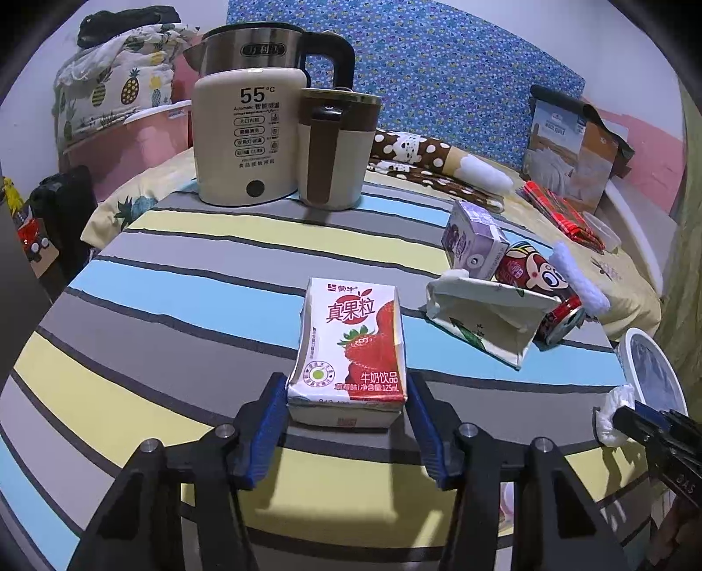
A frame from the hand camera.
- need distance the striped table @ (184, 281) to the kettle @ (246, 131)
Use cm. Format: JSON
- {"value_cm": 16.3}
- need distance the strawberry milk carton @ (351, 351) to the spot at (214, 321)
Use cm. Format: JSON
- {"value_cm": 9.6}
- need distance the spot at (302, 341) to the spot at (542, 323)
Use cm. Format: JSON
- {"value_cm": 18.5}
- need distance the spot at (202, 157) to the spot at (426, 147)
Use cm. Format: JSON
- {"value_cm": 56.6}
- need distance the spot at (217, 323) to the spot at (203, 222)
Use cm. Format: JSON
- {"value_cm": 14.3}
- How far back from the lens is the strawberry milk carton @ (351, 351) in cm? Format: JSON
- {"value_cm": 12.1}
